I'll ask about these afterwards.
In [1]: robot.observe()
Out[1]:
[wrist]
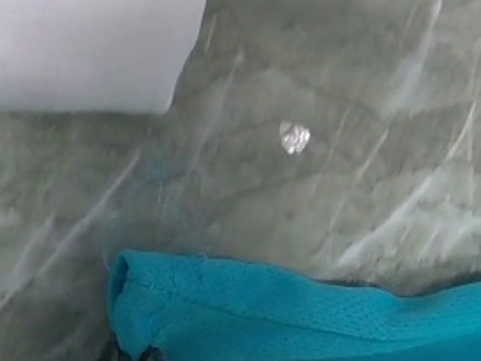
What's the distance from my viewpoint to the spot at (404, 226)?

about 164mm

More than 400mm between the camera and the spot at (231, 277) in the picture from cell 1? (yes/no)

no

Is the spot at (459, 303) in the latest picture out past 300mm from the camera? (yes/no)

no

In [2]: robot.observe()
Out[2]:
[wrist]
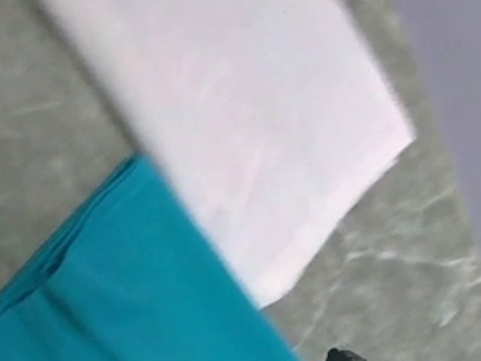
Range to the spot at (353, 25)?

about 569mm

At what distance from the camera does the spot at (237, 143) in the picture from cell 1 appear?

about 148mm

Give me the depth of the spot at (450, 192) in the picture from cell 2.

about 666mm

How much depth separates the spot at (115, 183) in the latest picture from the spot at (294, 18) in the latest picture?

about 98mm

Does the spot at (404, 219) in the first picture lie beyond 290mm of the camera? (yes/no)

no

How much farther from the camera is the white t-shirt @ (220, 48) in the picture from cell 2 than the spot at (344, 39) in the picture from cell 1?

324mm

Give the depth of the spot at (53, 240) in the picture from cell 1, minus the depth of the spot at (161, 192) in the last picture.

-305mm

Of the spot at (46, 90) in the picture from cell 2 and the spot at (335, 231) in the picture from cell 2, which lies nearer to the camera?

the spot at (46, 90) in the picture from cell 2

